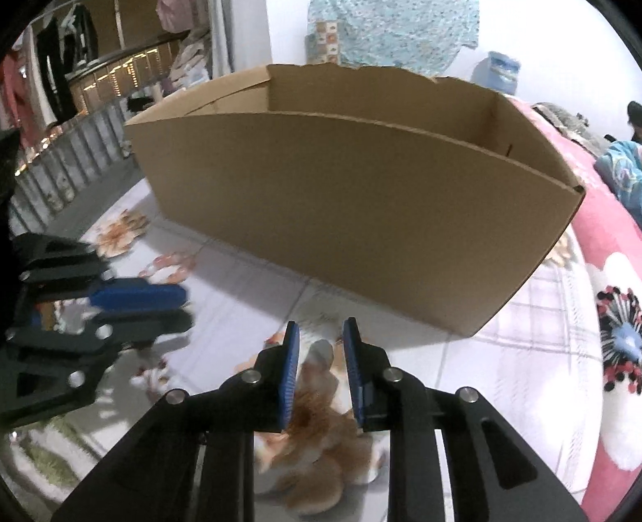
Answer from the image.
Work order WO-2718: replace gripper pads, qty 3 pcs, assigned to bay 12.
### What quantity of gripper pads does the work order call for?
The work order calls for 3 pcs.

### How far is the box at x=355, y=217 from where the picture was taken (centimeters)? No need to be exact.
~11cm.

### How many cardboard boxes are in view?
Just one

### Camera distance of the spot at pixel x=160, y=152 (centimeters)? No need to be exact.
~14cm.

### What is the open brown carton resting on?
A pale floral-patterned cloth

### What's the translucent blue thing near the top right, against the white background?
It looks like a clear blue plastic bottle or container.

